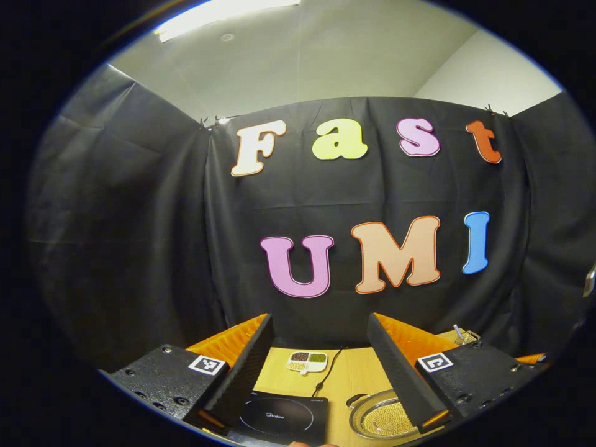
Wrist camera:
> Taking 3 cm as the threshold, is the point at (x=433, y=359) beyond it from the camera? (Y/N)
Y
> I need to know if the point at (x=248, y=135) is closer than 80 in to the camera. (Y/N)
Y
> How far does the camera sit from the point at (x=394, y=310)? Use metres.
0.673
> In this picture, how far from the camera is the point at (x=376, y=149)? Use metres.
0.748
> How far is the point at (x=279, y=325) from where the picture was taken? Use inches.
31.3
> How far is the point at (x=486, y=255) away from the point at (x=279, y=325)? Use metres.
1.011
